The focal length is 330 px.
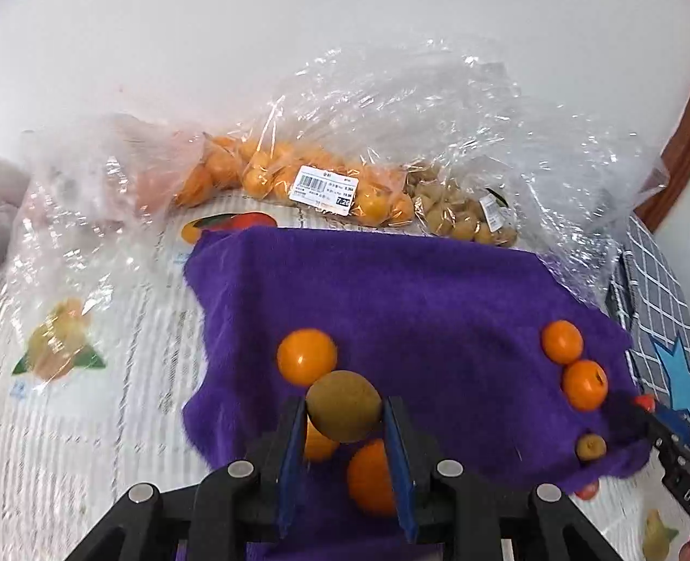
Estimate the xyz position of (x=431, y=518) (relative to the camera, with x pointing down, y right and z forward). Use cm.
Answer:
(5.4, 2.0, 6.1)

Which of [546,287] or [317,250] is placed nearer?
[317,250]

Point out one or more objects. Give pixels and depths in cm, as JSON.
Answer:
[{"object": "round brown-green fruit", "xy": [343, 406], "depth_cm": 10.9}, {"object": "purple towel", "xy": [430, 298], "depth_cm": 26.3}, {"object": "small brown fruit", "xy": [591, 447], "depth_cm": 17.6}]

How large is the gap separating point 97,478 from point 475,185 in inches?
15.05

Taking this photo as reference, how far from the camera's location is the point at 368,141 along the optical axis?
317 millimetres

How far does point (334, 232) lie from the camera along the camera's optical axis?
0.794 feet

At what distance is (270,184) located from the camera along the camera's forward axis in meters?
0.304

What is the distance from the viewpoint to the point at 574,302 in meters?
0.278

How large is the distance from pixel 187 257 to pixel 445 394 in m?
0.218

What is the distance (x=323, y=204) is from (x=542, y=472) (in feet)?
0.938

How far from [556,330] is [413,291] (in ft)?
0.426

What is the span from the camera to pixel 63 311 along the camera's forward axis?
0.580 feet

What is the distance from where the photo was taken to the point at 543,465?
18.0 centimetres

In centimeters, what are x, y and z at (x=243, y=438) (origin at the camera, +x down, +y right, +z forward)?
(7.3, -4.8, 13.8)

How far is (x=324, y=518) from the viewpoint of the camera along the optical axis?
5.53 inches

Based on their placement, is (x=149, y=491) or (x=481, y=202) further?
(x=481, y=202)

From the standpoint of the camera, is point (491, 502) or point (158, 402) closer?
point (491, 502)

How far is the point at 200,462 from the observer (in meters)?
0.151
